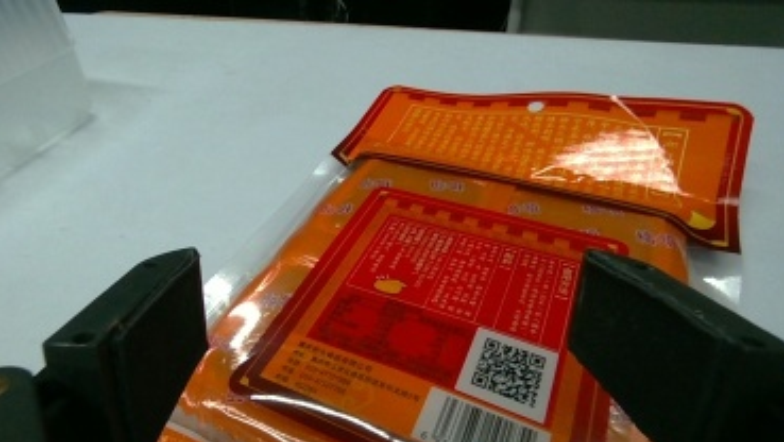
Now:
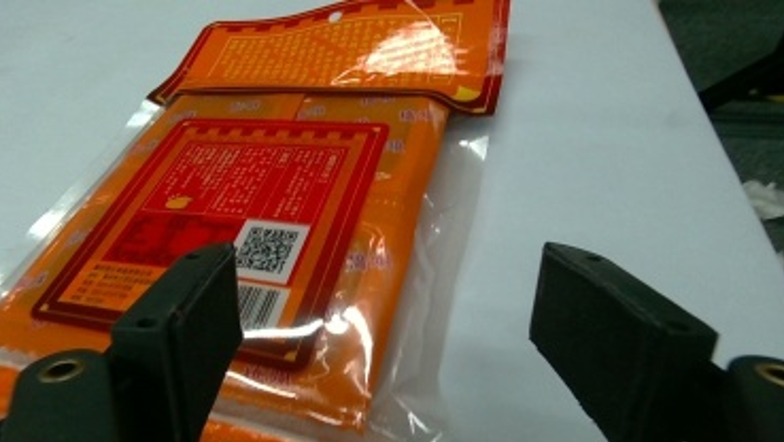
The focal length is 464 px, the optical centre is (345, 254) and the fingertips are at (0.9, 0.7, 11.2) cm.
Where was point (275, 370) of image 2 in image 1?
out of view
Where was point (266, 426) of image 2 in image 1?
out of view
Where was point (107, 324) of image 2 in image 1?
[323, 421]
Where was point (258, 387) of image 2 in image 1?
out of view
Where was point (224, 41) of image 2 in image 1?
[405, 107]
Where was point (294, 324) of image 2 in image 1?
out of view
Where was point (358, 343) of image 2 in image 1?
out of view
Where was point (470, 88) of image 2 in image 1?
[704, 215]
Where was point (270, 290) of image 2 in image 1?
[525, 427]
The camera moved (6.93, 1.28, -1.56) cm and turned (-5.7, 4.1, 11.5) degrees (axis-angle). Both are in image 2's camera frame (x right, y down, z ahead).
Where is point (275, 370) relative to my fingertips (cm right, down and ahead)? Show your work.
Same point in image 1: out of view, so can't triangulate
Depth ≈ 13.1 cm
Right of the camera = (x - centre x) × depth / focal length = (275 - 345) × 13.1 / 464 = -2.0 cm
Down from the camera = (y - centre y) × depth / focal length = (370 - 254) × 13.1 / 464 = 3.3 cm
From the fingertips = (right, down, depth) - fingertips = (-2.0, 3.3, 13.1) - (0.9, 0.7, 11.2) = (-2.9, 2.6, 1.9) cm
If I closed now, would that point be between the fingertips? no
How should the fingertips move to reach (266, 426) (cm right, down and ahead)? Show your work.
Same point in image 1: out of view, so can't triangulate
Depth ≈ 12.9 cm
Right of the camera = (x - centre x) × depth / focal length = (266 - 345) × 12.9 / 464 = -2.2 cm
Down from the camera = (y - centre y) × depth / focal length = (426 - 254) × 12.9 / 464 = 4.8 cm
From the fingertips = (right, down, depth) - fingertips = (-2.2, 4.8, 12.9) - (0.9, 0.7, 11.2) = (-3.1, 4.1, 1.7) cm
If I closed now, would that point be between the fingertips? no
